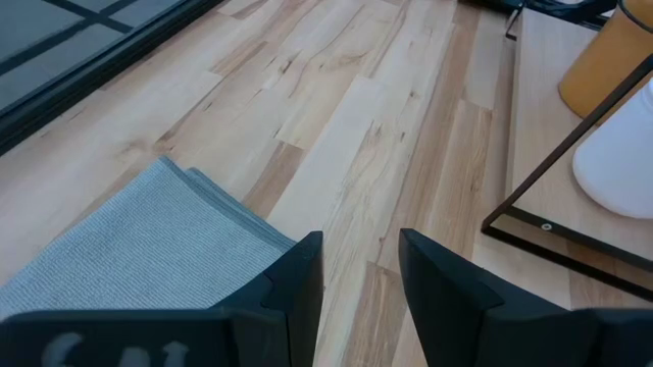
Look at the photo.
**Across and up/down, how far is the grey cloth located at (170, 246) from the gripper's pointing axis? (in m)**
The gripper should go 0.125 m left and 0.066 m down.

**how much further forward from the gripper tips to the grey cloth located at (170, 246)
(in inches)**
Looks like 4.4 in.

